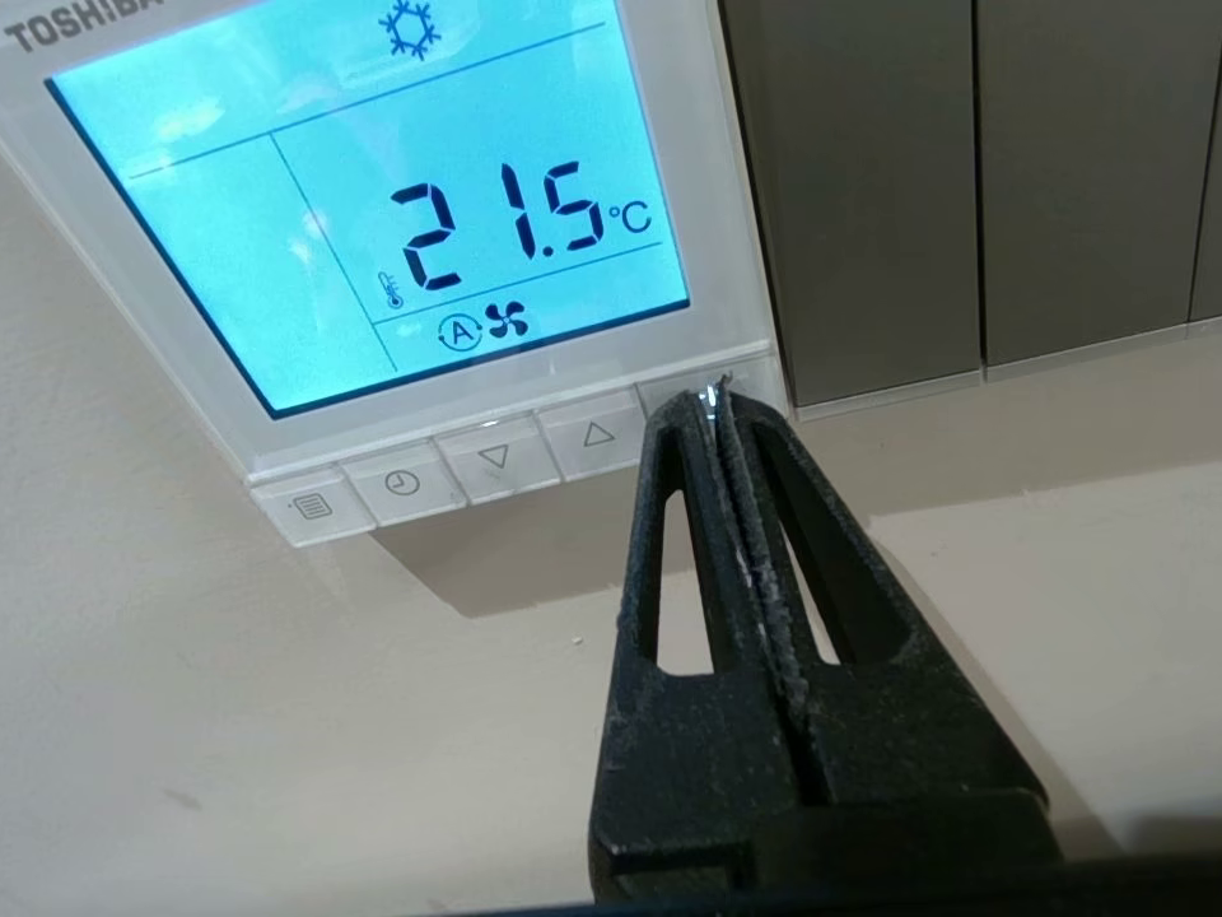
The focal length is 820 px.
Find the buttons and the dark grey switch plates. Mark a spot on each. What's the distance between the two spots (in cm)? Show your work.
Buttons: at (493, 455), depth: about 12.1 cm
Dark grey switch plates: at (1074, 178), depth: about 10.1 cm
Difference in the image plane: about 8.3 cm
Depth difference = 12.1 - 10.1 = 2.0 cm
Total distance = sqrt(difference in the image plane^2 + depth difference^2) = sqrt(8.3^2 + 2.0^2) = 8.5 cm
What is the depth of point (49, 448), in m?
0.14
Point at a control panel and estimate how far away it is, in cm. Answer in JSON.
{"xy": [723, 192], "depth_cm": 9.8}
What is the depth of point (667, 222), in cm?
10.0
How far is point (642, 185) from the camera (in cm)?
9.7
